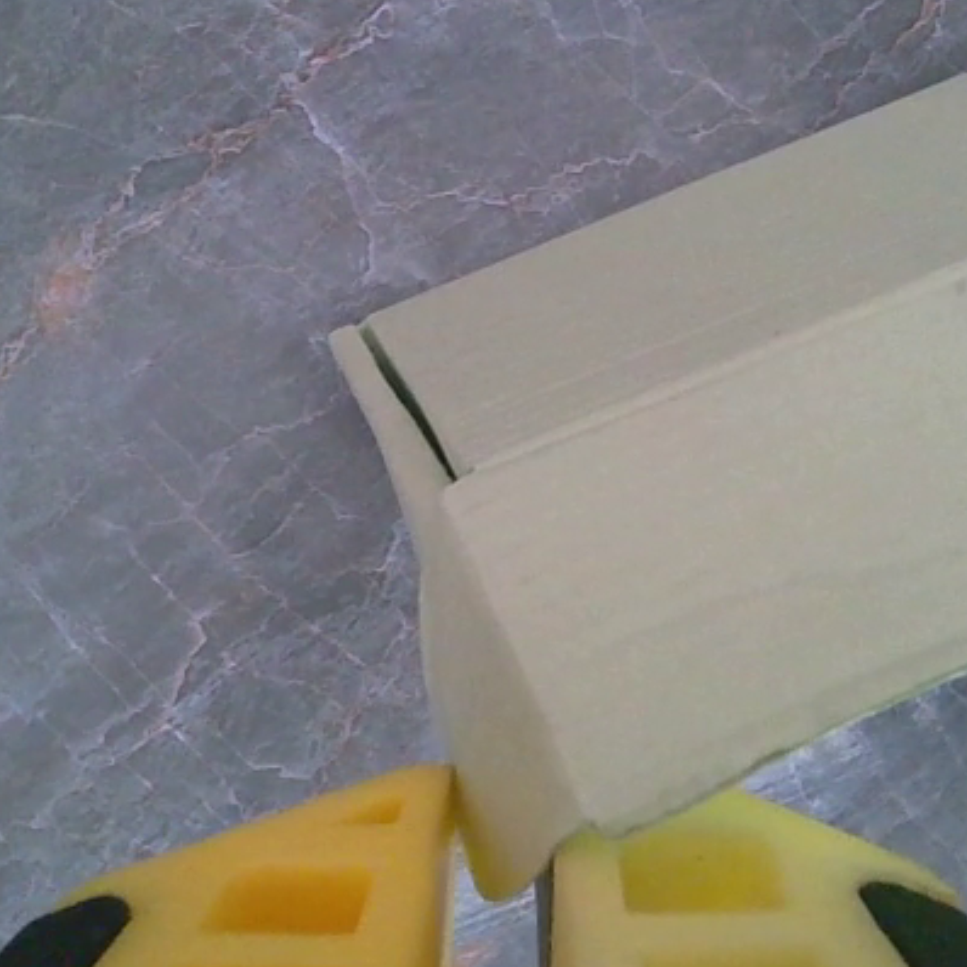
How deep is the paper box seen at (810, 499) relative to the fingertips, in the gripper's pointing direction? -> 16 mm
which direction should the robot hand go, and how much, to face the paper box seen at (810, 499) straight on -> Right: 32 mm; up: 23 mm
